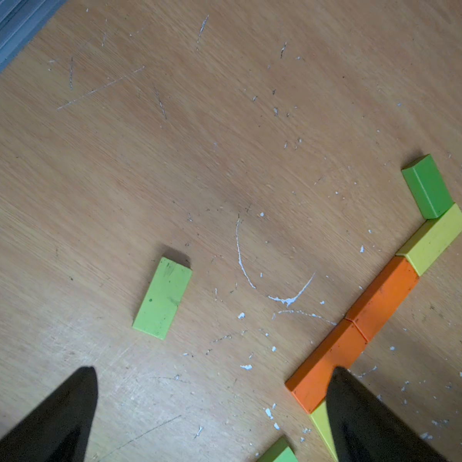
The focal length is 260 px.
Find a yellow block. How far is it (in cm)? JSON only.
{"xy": [439, 230], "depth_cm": 29.0}
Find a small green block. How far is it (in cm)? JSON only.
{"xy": [167, 287], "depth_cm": 22.4}
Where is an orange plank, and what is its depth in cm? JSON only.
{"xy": [342, 347], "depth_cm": 25.8}
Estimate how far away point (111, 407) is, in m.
0.225
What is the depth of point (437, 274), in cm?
30.3
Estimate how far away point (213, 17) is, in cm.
25.4
